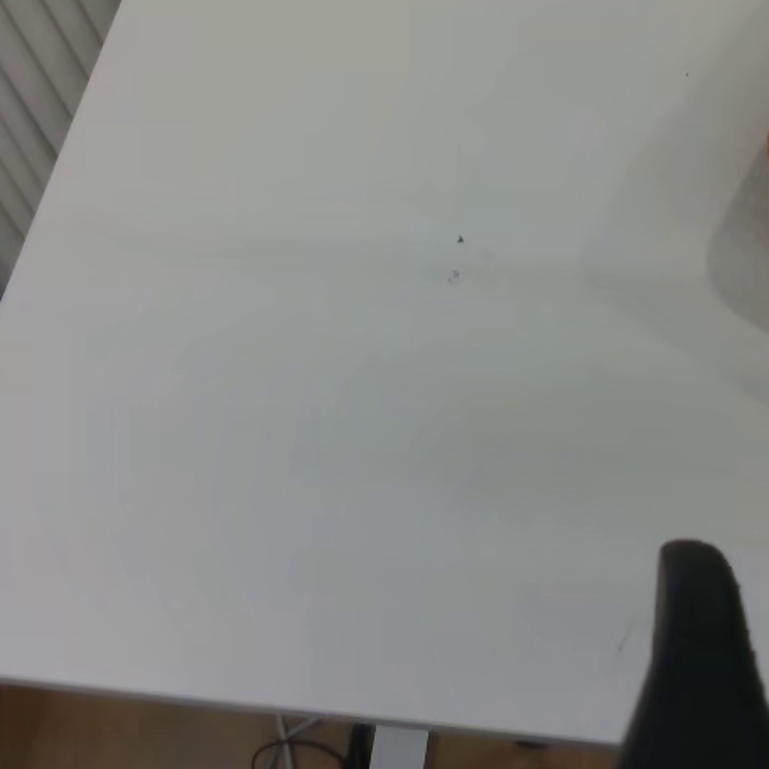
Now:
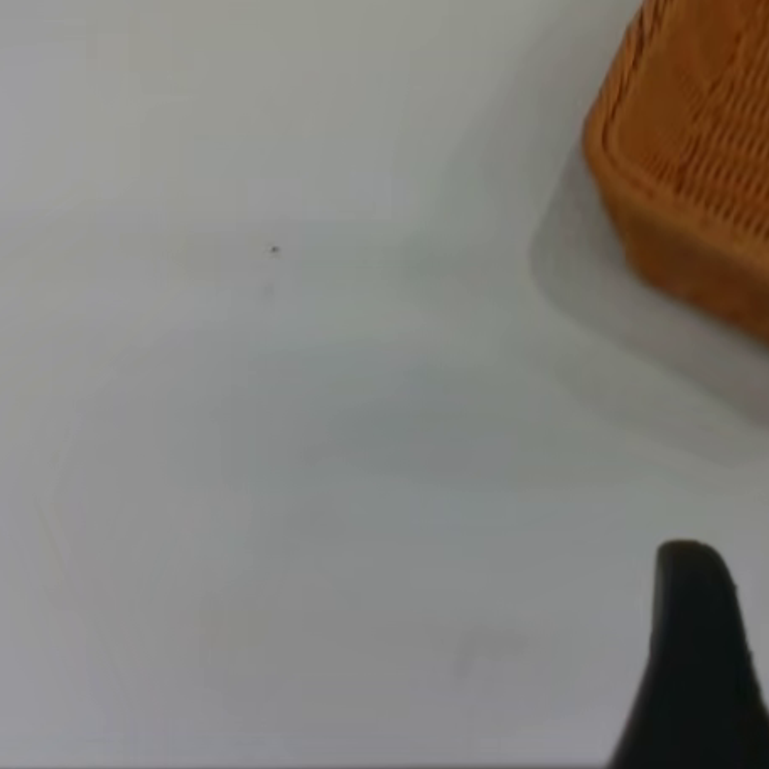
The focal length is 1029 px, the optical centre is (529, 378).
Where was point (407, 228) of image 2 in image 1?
[590, 226]
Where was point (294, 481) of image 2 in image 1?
[470, 455]
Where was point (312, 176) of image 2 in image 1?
[504, 175]
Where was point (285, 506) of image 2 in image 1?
[461, 477]
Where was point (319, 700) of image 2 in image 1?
[483, 660]
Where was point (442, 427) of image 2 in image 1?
[613, 415]
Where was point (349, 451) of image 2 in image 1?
[523, 431]
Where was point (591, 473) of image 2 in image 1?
[758, 470]
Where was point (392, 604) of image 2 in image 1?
[555, 578]
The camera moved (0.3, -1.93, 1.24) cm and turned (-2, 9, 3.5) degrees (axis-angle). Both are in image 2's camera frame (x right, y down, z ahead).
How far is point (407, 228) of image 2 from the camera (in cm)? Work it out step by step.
Match in image 1: (590, 226)
Lens distortion: small
Without the rotation = (590, 226) rotated by (2, -9, -3.5) degrees = (417, 190)
Parallax in y = 190 − 228 = -38 px
Pixels from centre = 190 − 378 = -188 px
Depth = (focal length × move down − pixels from centre × move ahead) / parallax = (1029 × (-1.93) − (-188) × 1.24) / (-38) = (-1985.97 − (-233.12)) / (-38) = -1752.85 / (-38) = 46.1 cm
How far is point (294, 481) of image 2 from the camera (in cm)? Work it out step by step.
Match in image 1: (470, 455)
Lens distortion: small
Without the rotation = (470, 455) rotated by (2, -9, -3.5) degrees = (309, 429)
Parallax in y = 429 − 481 = -52 px
Pixels from centre = 429 − 378 = 51 px
Depth = (focal length × move down − pixels from centre × move ahead) / parallax = (1029 × (-1.93) − 51 × 1.24) / (-52) = (-1985.97 − 63.24) / (-52) = -2049.21 / (-52) = 39.4 cm
